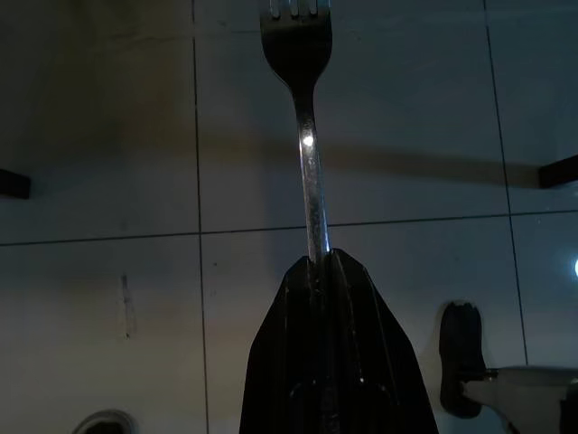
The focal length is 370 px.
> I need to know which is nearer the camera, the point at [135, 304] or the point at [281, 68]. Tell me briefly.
The point at [281, 68], I think.
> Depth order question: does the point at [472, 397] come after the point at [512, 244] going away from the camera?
Nope.
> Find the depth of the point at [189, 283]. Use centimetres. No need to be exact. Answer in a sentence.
That's 65 centimeters.
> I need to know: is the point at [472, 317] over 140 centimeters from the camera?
Nope.
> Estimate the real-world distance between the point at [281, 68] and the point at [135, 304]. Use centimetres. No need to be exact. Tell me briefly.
Looks like 61 centimeters.
